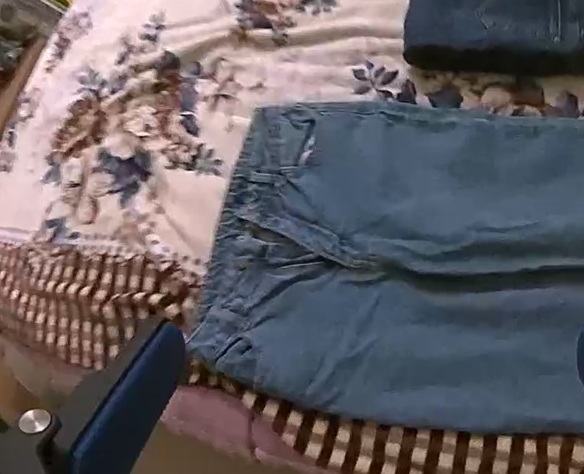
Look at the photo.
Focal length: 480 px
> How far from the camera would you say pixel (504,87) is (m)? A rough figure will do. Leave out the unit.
0.57
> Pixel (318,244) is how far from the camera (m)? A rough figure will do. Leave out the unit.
0.57
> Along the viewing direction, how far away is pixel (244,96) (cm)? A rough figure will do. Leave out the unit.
70
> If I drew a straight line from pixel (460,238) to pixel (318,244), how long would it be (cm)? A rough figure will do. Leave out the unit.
17
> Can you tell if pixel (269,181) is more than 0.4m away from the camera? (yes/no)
yes
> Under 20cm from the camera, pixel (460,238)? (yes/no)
no
